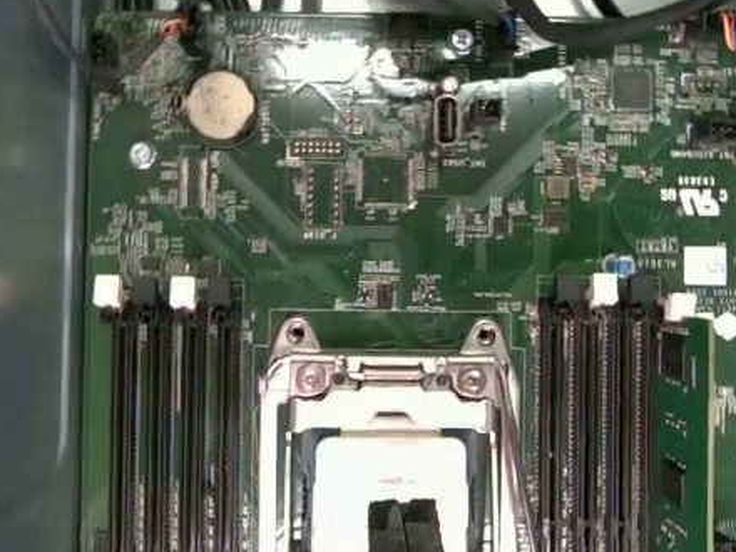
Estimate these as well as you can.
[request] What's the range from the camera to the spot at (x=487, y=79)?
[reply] Approx. 0.200 metres
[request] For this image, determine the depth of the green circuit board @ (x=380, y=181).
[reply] Approx. 0.199 metres
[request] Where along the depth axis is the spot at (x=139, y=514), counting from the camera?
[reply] Approx. 0.196 metres
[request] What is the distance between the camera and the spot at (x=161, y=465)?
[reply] Approx. 0.195 metres
